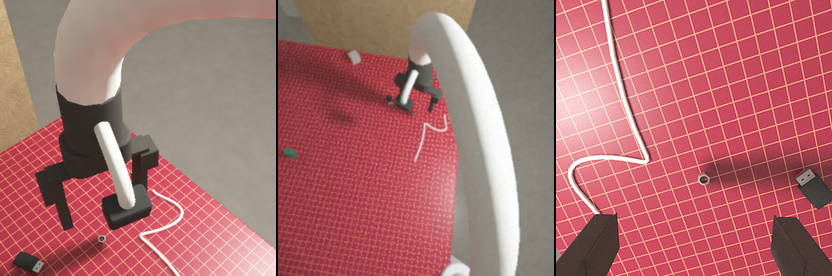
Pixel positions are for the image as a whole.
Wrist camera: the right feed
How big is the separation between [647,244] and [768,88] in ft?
0.586

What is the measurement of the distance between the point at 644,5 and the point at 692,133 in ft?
0.334

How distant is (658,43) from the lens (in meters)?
0.169

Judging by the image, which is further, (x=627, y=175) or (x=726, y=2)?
(x=627, y=175)

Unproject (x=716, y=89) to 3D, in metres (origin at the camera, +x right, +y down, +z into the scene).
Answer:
(0.017, -0.038, 0.177)

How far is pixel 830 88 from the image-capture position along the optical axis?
177mm

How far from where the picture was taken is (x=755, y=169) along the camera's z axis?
0.194 m

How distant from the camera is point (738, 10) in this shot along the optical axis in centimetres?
16.4

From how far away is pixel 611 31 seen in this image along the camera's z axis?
165 millimetres

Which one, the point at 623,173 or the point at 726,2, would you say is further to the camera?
the point at 623,173

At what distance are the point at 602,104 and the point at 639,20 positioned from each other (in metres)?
0.070

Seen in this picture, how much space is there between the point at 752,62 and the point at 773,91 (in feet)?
0.094

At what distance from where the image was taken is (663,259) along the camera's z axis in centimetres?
21.7

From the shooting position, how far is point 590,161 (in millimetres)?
192

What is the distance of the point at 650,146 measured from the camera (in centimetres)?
18.9

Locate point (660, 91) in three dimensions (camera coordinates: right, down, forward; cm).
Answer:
(-2.7, -3.7, 17.8)

